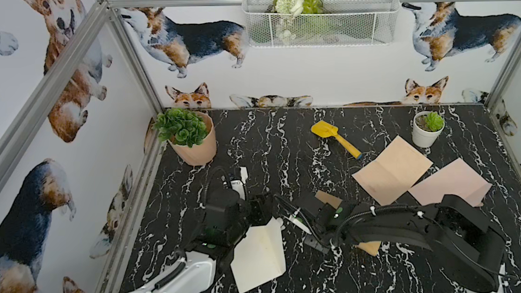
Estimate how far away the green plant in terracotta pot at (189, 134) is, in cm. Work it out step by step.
Edge pixels: (165, 109), (213, 158)
Real size ≈ 18.9 cm
Size in the image = √((213 − 165)² + (158 − 109)²) = 69 px
Focal length ≈ 350 px
Depth = focal length × real size ÷ size in the image = 350 × 18.9 ÷ 69 = 95.9 cm
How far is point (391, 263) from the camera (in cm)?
89.0
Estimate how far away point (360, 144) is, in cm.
113.5
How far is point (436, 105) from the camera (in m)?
1.276
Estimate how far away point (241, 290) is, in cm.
85.4
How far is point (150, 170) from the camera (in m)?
1.106
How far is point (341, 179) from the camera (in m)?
1.051
